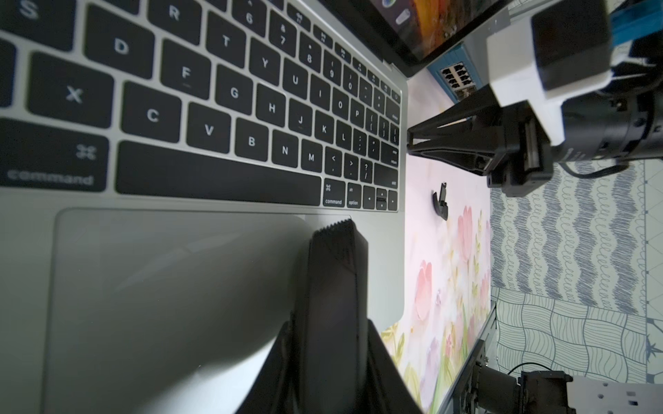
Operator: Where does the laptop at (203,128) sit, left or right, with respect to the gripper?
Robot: Left
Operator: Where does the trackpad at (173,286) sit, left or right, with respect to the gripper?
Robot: Left
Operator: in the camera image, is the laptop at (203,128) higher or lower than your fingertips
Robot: Higher
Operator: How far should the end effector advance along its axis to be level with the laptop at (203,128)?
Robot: 34 mm
